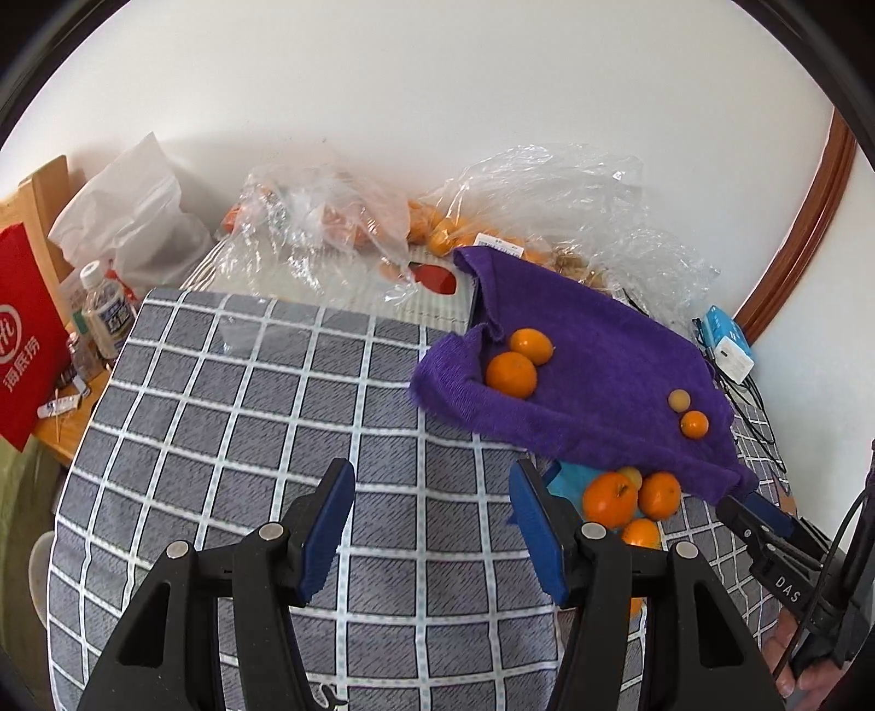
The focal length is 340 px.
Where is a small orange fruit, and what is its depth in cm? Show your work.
Position in the image: (512, 373)
Opposite edges: (489, 363), (536, 384)
Apparent size = √((536 - 489)² + (384 - 363)²) = 51 px
Real size ≈ 3.9 cm
Depth = focal length × real size / apparent size = 340 × 3.9 / 51 = 26.0 cm
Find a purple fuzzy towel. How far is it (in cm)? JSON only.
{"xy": [600, 411], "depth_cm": 27.4}
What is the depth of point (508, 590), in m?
0.167
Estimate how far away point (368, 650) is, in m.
0.130
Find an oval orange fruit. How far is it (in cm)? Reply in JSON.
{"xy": [608, 502], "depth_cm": 19.2}
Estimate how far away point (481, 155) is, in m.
0.366
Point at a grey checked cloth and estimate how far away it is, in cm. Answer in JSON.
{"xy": [229, 403], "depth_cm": 19.8}
